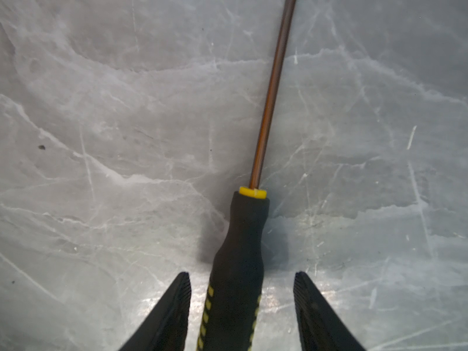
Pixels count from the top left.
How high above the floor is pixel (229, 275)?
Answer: 1 inch.
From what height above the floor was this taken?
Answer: 4 inches.
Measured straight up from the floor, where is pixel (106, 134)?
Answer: 0 inches.
